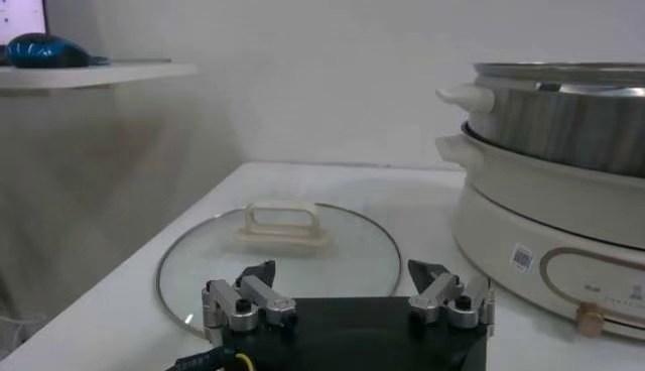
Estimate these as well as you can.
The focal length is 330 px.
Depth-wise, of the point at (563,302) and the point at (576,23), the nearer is the point at (563,302).
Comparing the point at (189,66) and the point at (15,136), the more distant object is the point at (15,136).
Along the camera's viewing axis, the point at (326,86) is 26.6 inches out.
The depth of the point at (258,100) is 27.8 inches.
